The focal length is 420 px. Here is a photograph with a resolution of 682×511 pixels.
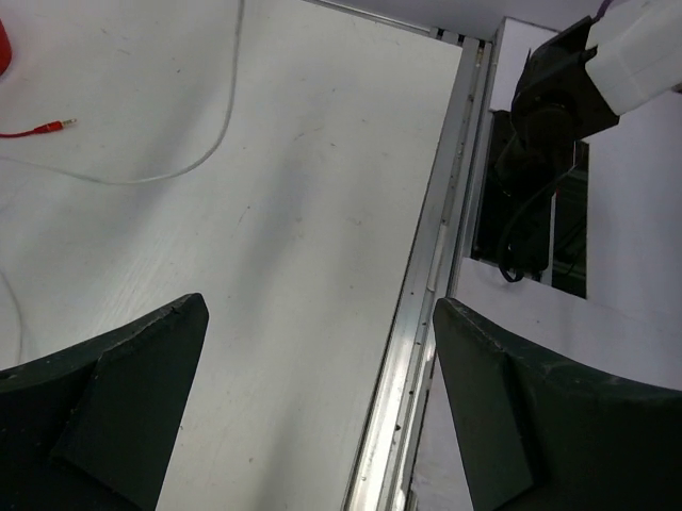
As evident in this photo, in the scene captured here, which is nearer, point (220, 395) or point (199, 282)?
point (220, 395)

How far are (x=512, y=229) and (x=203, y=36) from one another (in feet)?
1.403

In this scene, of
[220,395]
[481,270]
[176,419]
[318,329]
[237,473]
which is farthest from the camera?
[481,270]

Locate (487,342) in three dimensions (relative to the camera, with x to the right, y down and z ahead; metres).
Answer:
(0.037, 0.020, 0.100)

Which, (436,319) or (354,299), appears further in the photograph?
(354,299)

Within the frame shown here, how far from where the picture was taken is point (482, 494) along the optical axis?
0.337 ft

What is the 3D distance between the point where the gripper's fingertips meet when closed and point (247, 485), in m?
0.200

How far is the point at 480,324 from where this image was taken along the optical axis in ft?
0.370

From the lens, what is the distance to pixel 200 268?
0.360 meters

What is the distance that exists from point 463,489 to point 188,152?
382 millimetres

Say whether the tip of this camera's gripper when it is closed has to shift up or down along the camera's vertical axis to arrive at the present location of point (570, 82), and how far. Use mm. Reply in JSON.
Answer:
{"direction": "up", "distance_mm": 147}

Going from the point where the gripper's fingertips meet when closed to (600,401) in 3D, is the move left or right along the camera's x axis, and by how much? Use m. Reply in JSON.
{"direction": "right", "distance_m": 0.042}

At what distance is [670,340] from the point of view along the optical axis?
0.362 m

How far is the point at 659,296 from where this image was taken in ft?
1.254

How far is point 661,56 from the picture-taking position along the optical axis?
0.883 ft

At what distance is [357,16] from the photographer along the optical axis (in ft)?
1.834

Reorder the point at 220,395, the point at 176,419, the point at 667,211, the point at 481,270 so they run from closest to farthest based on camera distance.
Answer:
1. the point at 176,419
2. the point at 220,395
3. the point at 481,270
4. the point at 667,211

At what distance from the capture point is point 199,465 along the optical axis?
0.287m

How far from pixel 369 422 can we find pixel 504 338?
0.768ft

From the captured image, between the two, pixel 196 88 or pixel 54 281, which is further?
pixel 196 88

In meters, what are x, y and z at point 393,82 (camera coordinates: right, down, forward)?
(0.073, -0.212, 0.499)

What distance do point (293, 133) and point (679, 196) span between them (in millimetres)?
419

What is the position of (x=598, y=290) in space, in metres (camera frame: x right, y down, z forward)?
(0.244, 0.028, 0.381)

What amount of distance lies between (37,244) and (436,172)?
0.379 meters

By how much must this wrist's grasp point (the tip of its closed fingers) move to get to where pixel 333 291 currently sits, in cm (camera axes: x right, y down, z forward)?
(0.5, 1.0, 21.0)

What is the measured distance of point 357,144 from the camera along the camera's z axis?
44.5 centimetres

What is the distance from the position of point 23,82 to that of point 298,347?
42.1cm
